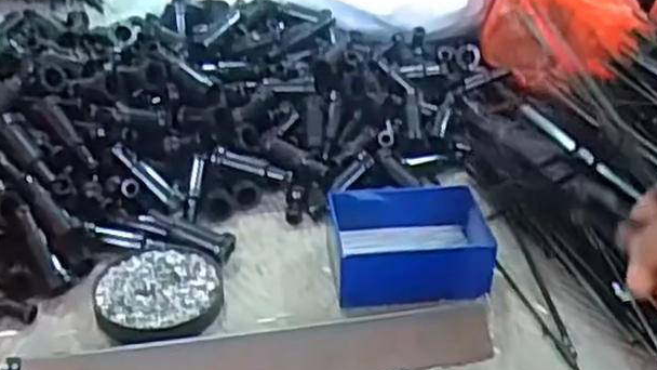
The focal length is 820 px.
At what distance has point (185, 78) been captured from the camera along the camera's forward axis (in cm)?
69.8

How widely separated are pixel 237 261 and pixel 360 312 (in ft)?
0.333

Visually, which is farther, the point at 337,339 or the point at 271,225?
the point at 271,225

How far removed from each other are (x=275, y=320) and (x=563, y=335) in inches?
7.63

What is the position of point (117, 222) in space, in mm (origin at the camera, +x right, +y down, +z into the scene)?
(-159, 28, 627)

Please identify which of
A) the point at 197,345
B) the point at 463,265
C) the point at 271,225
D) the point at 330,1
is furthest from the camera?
the point at 330,1

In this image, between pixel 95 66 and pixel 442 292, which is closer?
pixel 442 292

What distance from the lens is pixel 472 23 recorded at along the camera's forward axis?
91.6 centimetres

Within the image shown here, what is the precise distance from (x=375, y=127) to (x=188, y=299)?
0.247m

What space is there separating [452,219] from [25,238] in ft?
1.004

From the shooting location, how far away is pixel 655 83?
63.3 centimetres

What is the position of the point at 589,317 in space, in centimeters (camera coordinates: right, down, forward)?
(17.9, 9.0, 55.9)

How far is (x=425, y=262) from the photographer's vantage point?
1.899ft

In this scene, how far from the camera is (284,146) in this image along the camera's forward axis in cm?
67.1

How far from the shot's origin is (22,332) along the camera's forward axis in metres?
0.547

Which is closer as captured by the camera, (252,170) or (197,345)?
(197,345)

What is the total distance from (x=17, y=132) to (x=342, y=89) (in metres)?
0.267

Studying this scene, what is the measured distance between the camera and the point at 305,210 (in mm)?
660

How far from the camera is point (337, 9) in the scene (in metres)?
0.848

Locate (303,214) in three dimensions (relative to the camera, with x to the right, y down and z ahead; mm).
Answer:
(-20, 24, 658)

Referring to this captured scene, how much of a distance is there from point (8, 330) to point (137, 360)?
4.23 inches

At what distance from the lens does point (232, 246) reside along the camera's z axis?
604 mm

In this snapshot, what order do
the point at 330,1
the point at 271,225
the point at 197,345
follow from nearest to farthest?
the point at 197,345, the point at 271,225, the point at 330,1
